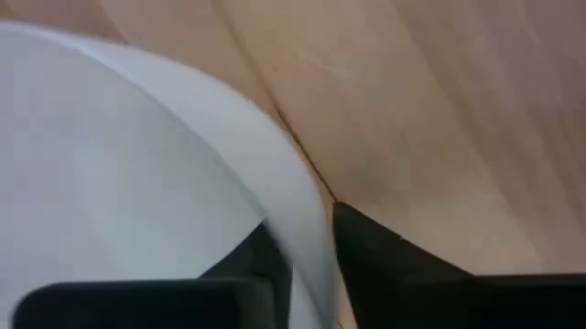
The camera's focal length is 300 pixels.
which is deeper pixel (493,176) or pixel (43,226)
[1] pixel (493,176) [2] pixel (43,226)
2
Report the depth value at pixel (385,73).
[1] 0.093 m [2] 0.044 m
1
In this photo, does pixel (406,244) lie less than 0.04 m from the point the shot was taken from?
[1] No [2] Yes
1
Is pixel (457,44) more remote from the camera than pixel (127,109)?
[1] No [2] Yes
1
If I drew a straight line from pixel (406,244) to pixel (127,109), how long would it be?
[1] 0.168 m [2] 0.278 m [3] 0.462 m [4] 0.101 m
4
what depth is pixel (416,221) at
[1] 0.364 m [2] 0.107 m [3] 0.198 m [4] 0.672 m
2
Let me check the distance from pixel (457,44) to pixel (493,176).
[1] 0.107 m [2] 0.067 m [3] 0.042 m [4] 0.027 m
3
